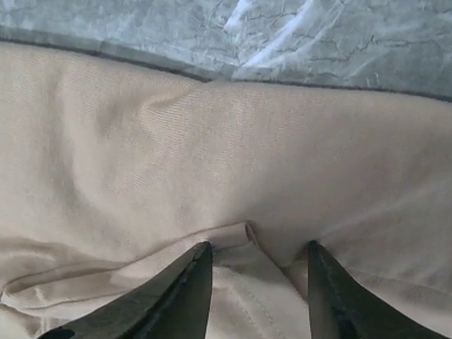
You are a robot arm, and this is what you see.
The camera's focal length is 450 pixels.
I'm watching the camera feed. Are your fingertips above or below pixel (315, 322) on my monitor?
In the photo, the fingertips are above pixel (315, 322).

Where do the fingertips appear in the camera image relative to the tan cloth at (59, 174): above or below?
In the camera image, the fingertips are below the tan cloth at (59, 174).

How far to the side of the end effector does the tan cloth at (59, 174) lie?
Around 7 centimeters to the left.

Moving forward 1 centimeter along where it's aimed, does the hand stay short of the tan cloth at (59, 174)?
Yes.

